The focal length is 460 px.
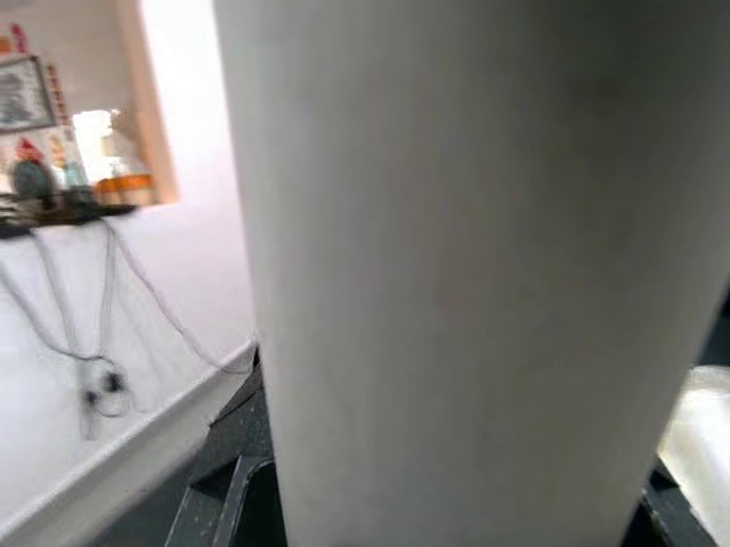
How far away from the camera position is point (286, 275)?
2.06 inches

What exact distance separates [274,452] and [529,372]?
3.8cm

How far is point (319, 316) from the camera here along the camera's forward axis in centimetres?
5.2

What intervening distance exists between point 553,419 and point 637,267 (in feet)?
0.06

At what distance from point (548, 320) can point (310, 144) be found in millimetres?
30

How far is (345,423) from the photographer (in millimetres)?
55

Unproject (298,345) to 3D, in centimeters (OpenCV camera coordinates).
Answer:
(-0.8, 0.9, 5.4)

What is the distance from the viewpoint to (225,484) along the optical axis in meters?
0.07

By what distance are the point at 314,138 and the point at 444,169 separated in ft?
0.04

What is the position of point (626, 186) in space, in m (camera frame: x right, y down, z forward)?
(0.025, -0.008, 0.045)

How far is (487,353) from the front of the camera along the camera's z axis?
0.05 meters

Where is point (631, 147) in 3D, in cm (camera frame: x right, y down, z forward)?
(2.5, -1.2, 4.4)

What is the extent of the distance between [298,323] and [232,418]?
0.04 metres

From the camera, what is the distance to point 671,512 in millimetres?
63

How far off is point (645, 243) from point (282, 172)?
0.04 m

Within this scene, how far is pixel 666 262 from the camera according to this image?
0.05 metres

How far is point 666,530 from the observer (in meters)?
0.06

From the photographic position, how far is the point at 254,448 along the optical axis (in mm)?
69
